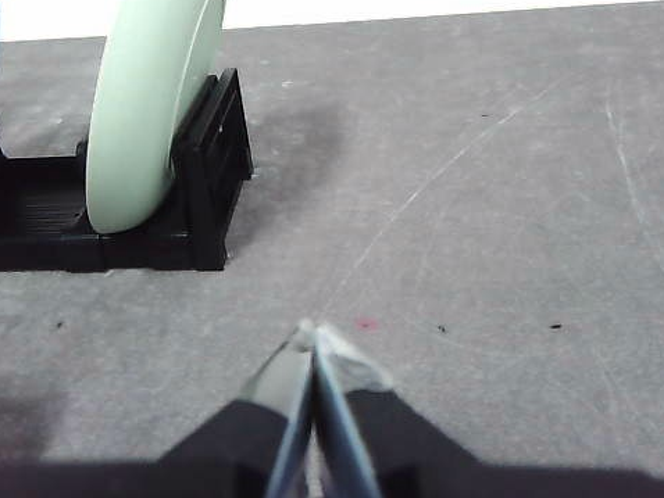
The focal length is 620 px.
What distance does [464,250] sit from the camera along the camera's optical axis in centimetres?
35.9

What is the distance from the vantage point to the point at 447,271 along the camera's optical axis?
1.132ft

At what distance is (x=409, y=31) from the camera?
2.269 feet

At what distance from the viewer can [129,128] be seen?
275 millimetres

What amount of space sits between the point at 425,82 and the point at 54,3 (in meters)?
0.484

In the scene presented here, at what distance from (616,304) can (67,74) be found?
0.582 meters

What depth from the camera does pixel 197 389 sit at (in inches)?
11.36

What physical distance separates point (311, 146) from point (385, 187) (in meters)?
0.088

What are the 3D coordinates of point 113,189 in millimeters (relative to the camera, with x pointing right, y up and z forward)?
(-106, 29, 299)

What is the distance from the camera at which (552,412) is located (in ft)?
0.872

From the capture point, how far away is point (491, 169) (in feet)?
1.409

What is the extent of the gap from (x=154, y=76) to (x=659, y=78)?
44.6cm

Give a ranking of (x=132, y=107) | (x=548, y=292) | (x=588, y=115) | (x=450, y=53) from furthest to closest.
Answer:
(x=450, y=53)
(x=588, y=115)
(x=548, y=292)
(x=132, y=107)

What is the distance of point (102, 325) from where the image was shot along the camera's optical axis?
12.90 inches

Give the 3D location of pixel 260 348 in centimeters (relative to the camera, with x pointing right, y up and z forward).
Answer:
(-3.5, -4.9, 30.6)

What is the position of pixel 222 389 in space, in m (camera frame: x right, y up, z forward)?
(-0.050, -0.064, 0.288)

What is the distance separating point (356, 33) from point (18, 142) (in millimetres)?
372

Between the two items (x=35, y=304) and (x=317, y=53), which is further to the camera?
(x=317, y=53)

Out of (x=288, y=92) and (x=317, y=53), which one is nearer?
(x=288, y=92)

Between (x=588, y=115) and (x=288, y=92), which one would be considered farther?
(x=288, y=92)

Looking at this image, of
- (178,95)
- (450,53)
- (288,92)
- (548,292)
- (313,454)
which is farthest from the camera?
(450,53)

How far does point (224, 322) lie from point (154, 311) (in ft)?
0.134

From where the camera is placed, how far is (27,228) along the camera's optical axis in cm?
40.4
